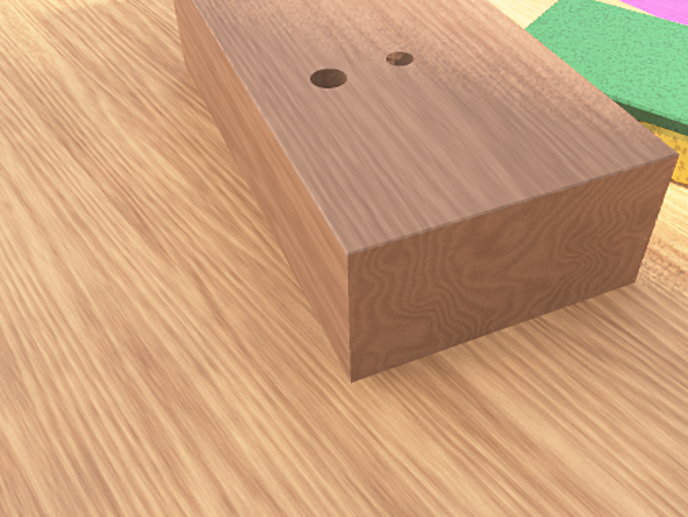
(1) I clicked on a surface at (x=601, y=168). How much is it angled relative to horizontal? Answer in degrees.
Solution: around 1 degree
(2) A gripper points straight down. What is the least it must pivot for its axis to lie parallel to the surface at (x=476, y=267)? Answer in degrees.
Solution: around 0 degrees
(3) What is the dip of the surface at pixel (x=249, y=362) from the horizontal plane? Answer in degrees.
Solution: around 0 degrees
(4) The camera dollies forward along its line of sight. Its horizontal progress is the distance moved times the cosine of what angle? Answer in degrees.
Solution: around 44 degrees
